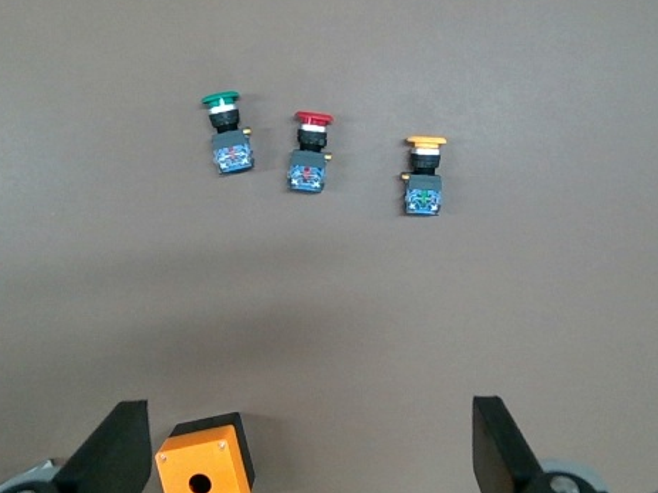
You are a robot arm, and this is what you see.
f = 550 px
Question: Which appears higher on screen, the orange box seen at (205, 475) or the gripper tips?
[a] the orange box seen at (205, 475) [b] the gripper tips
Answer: [b]

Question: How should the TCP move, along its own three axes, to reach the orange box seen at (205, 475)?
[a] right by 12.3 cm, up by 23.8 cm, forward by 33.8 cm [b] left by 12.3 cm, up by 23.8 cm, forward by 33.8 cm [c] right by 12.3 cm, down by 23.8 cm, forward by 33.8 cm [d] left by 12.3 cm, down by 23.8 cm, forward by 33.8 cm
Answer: [d]

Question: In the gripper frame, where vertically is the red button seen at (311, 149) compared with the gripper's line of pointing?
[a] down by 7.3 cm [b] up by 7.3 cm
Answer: [b]

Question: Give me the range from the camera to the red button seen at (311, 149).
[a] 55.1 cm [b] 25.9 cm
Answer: [a]

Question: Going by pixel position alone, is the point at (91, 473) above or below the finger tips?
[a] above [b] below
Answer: [b]

